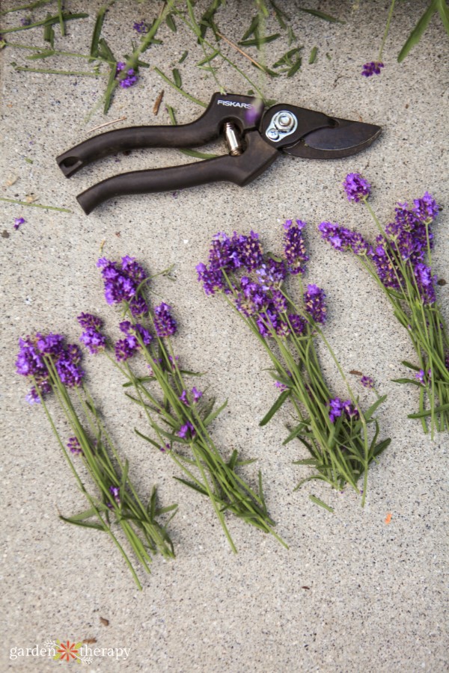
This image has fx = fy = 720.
depth to the black shear handle @ (185, 175): 17.6in
the fiskars pruning shears @ (240, 138) vs the black shear handle @ (185, 175) bigger: the fiskars pruning shears
the fiskars pruning shears @ (240, 138) depth from viewpoint: 17.9in
the curved shear blade @ (335, 140) length: 2.5in
the curved shear blade @ (335, 140) aperture needed: 1.0in
depth of the curved shear blade @ (335, 140): 18.0in
